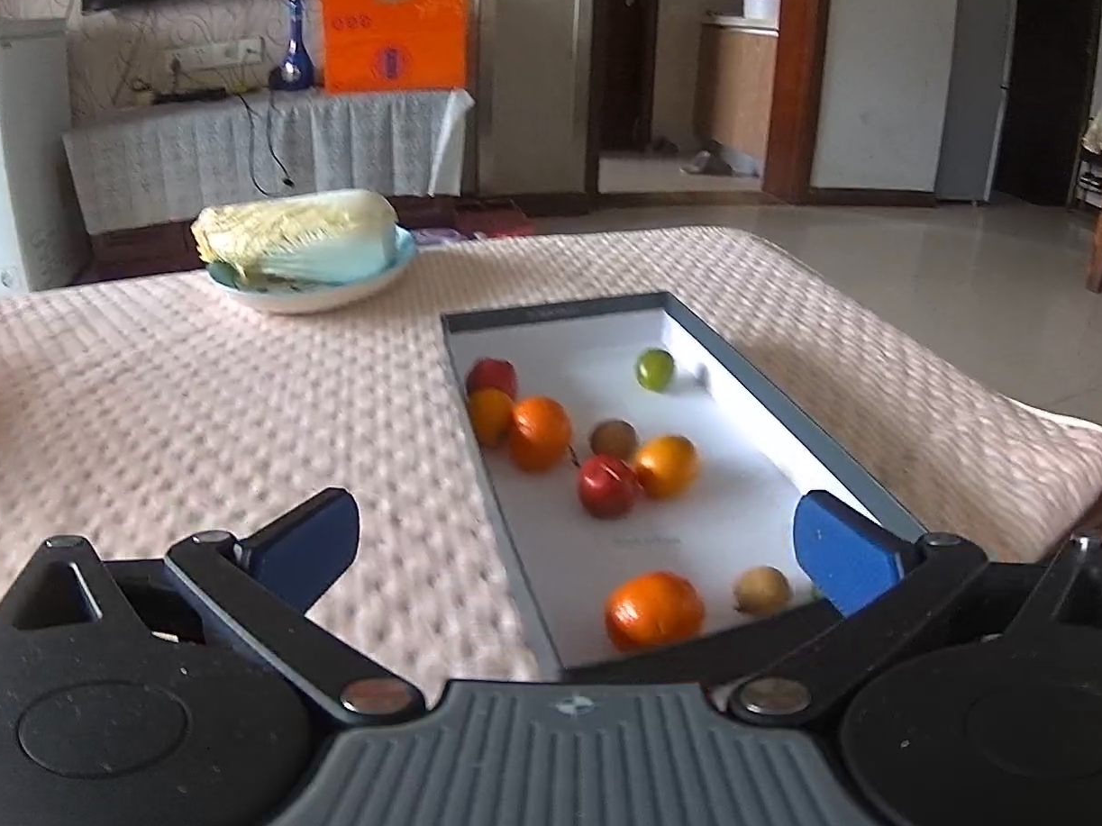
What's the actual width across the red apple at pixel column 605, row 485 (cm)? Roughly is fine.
Somewhere near 3 cm.
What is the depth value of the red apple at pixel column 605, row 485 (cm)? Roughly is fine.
That's 32 cm.
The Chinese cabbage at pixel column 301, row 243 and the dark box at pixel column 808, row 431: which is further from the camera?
The Chinese cabbage is the farther one.
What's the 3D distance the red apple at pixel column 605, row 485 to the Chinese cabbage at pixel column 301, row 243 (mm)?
Estimated: 376 mm.
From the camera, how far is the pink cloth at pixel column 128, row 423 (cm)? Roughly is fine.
Approximately 38 cm.
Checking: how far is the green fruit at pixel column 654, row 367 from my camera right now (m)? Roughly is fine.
It's 0.44 m away.
